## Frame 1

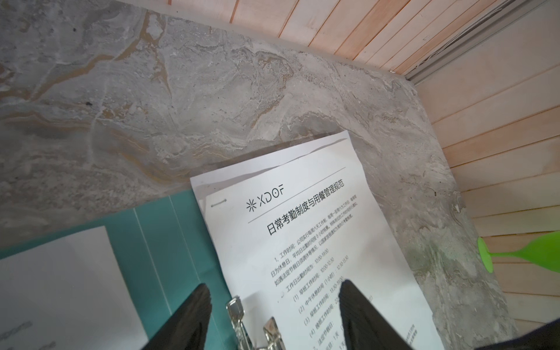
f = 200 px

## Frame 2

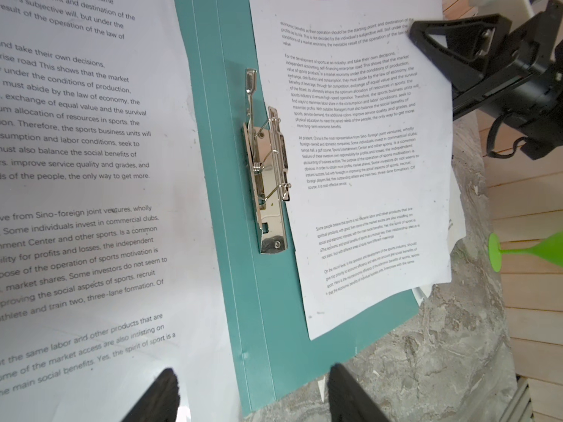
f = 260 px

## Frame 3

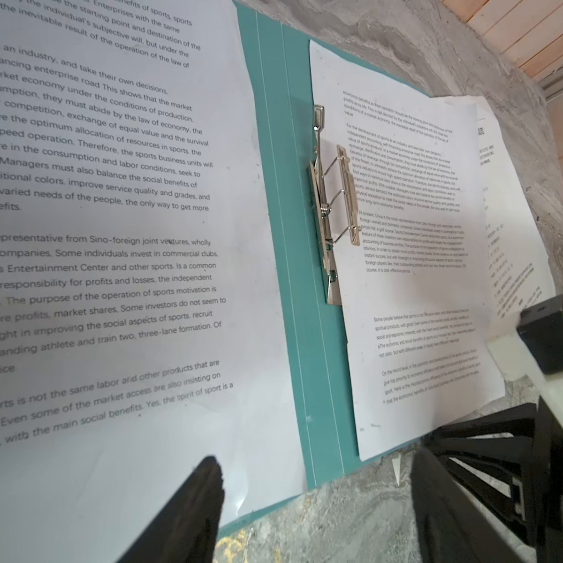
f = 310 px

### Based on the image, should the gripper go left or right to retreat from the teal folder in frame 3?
right

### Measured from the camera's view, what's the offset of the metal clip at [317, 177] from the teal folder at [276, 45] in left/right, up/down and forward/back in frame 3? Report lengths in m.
0.030 right / 0.093 down / 0.003 back

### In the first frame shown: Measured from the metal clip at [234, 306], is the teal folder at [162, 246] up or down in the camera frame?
up

